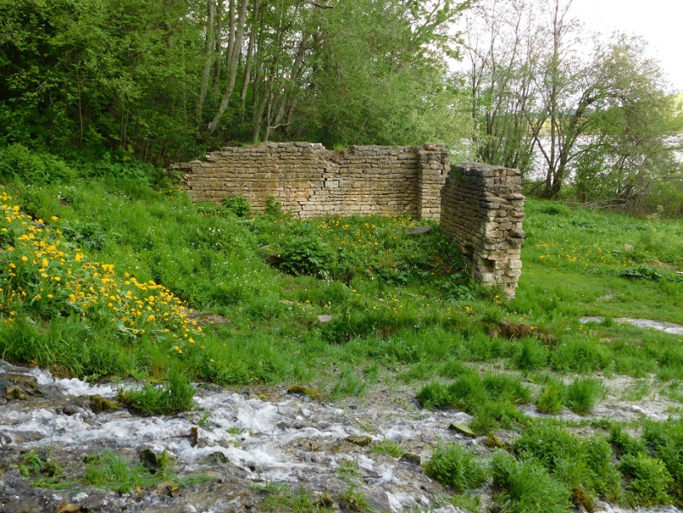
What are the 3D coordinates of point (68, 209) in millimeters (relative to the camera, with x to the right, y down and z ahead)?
(-4130, -706, 7863)

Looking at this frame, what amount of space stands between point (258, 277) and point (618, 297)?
6.68 metres

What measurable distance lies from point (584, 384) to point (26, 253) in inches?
219

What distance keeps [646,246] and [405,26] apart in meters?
10.0

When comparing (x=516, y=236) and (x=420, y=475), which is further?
(x=516, y=236)

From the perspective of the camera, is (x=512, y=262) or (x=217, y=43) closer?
(x=512, y=262)

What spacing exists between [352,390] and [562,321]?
4.17 meters

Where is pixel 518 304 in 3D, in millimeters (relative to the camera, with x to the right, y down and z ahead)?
(2905, 793, 8523)

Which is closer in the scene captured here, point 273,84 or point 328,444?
point 328,444

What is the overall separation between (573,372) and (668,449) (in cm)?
185

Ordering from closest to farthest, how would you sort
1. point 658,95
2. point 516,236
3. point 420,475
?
1. point 420,475
2. point 516,236
3. point 658,95

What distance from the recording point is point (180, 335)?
5.41m

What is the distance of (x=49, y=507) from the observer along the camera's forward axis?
255cm

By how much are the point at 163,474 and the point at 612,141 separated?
2276 centimetres

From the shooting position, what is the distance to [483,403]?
15.8ft

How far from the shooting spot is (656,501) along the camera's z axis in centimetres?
385

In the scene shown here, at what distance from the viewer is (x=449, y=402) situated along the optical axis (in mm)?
4914

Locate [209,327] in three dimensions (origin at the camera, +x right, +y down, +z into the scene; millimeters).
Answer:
(-1542, 831, 6043)

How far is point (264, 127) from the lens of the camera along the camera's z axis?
15820mm

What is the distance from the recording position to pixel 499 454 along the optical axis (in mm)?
3824

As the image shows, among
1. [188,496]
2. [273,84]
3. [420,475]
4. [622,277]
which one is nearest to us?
[188,496]

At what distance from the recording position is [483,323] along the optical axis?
7145mm

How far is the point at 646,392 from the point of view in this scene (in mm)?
5516
